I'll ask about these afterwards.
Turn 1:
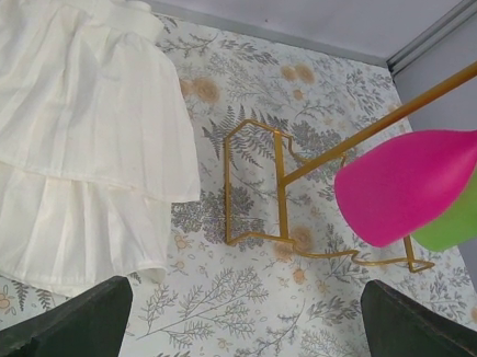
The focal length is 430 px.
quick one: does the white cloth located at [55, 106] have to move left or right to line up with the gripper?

right

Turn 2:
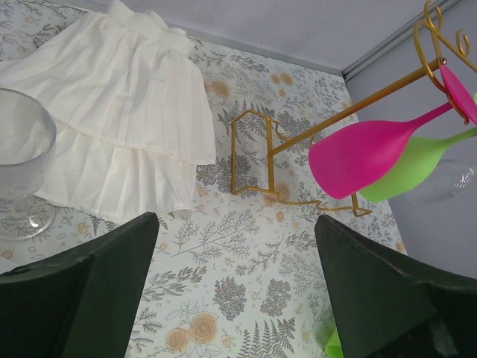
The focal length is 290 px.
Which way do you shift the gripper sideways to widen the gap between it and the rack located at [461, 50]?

left

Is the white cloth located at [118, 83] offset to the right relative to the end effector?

Nope.

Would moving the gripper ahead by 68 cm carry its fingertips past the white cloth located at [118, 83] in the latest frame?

Yep.

